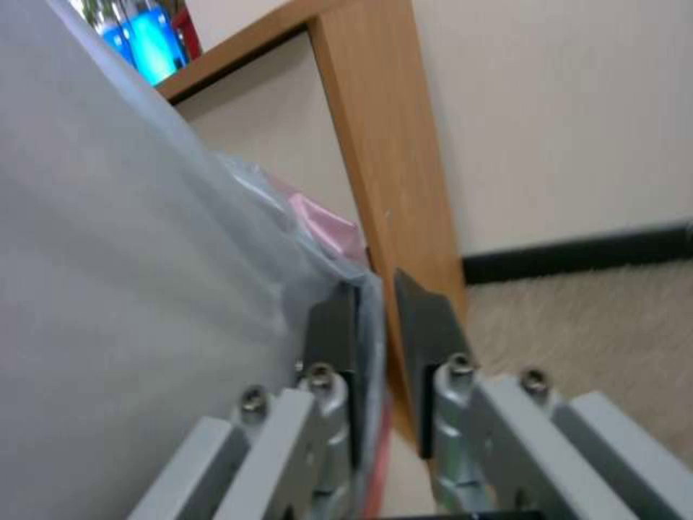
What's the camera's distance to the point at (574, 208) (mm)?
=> Around 628 mm.
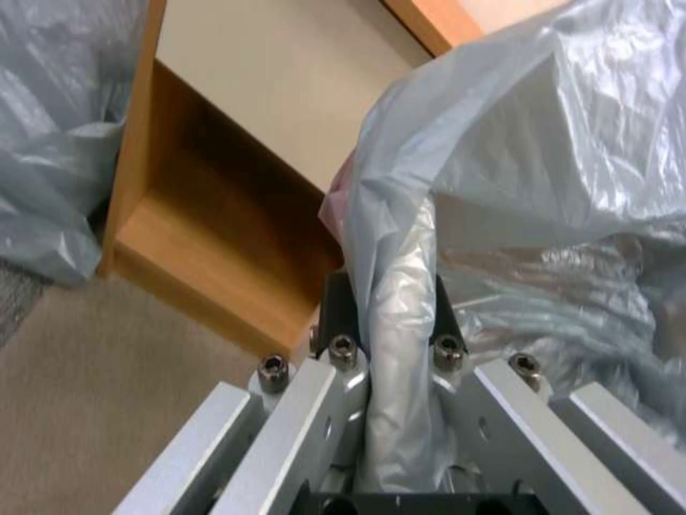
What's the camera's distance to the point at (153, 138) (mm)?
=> Around 423 mm.
